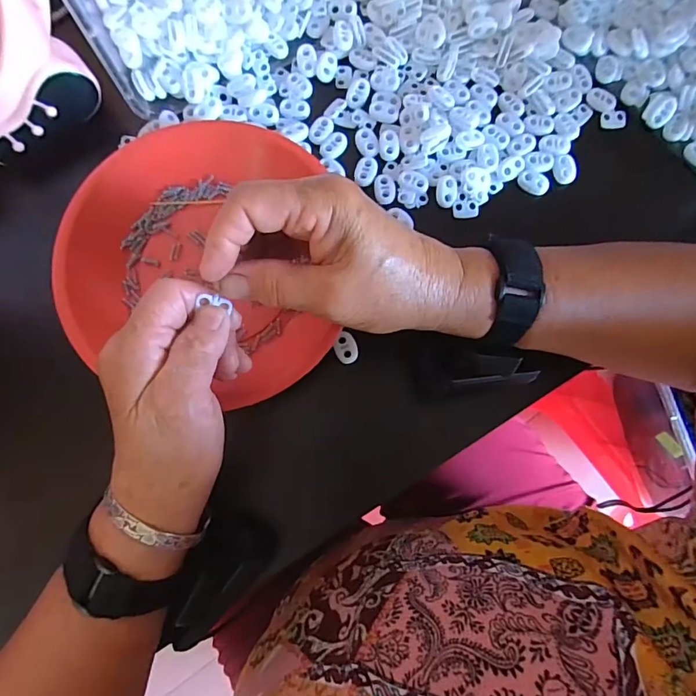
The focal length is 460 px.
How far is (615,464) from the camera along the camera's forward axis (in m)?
0.60

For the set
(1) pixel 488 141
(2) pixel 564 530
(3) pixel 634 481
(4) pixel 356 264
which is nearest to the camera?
(4) pixel 356 264

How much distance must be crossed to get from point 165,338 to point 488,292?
0.16 meters

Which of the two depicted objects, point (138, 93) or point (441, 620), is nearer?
point (441, 620)

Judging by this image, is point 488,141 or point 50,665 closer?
point 50,665

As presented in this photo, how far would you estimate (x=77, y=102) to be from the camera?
32.2 cm

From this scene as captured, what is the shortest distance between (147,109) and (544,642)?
0.40 meters

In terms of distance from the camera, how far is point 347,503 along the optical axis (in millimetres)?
330

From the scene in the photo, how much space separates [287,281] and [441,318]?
0.268 feet

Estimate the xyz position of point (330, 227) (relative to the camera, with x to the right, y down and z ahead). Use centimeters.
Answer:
(-0.8, -5.5, 20.7)

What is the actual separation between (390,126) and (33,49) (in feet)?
0.78

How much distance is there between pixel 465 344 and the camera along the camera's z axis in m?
0.27

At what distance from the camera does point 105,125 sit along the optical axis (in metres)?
0.35

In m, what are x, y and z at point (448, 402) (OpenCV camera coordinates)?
(0.071, 0.039, 0.322)

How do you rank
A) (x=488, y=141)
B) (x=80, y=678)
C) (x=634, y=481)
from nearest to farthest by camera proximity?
(x=80, y=678)
(x=488, y=141)
(x=634, y=481)

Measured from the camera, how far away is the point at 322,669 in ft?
0.78

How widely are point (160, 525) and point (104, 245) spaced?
0.656 ft

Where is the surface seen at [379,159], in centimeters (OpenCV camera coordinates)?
(2.3, -14.0, 33.9)

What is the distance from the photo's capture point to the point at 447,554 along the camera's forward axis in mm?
262

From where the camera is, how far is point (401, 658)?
0.22 m

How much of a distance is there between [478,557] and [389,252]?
171 millimetres

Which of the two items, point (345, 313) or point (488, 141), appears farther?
point (488, 141)

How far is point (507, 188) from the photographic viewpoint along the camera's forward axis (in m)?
0.34
